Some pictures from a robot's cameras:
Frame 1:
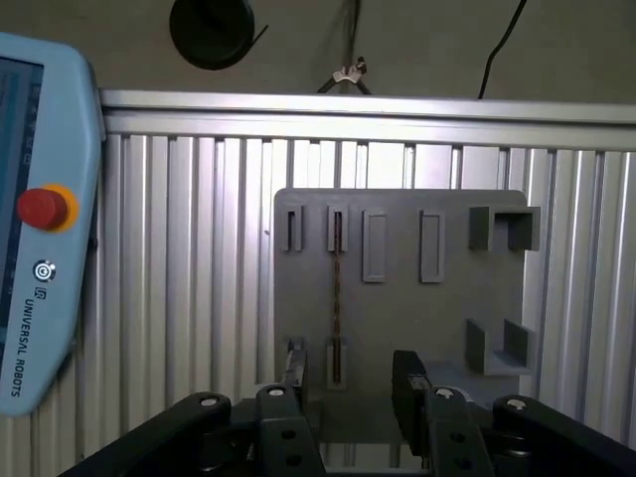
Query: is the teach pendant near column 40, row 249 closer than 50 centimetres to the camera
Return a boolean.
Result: True
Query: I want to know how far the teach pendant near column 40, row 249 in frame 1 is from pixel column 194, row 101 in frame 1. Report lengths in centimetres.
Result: 16.7 centimetres
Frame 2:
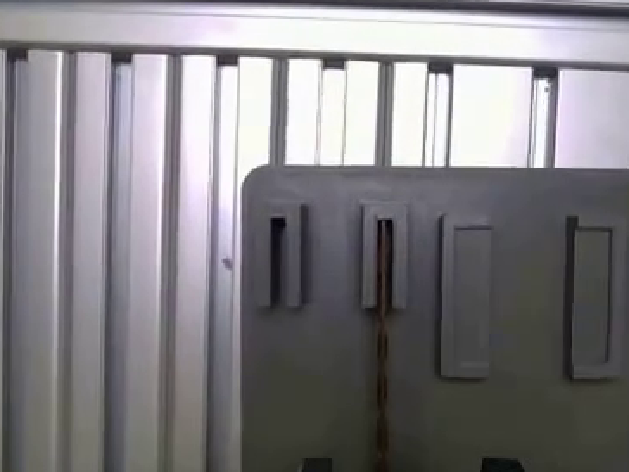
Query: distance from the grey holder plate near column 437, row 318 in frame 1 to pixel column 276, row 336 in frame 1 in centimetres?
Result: 13.5 centimetres
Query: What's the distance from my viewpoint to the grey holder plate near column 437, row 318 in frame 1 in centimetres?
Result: 32.6 centimetres
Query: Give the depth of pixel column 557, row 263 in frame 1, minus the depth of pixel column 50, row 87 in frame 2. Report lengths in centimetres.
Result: 6.3 centimetres
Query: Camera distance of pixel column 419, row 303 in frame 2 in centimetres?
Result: 24.7 centimetres
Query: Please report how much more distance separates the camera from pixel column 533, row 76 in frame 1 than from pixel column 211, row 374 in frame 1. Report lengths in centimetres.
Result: 74.6 centimetres
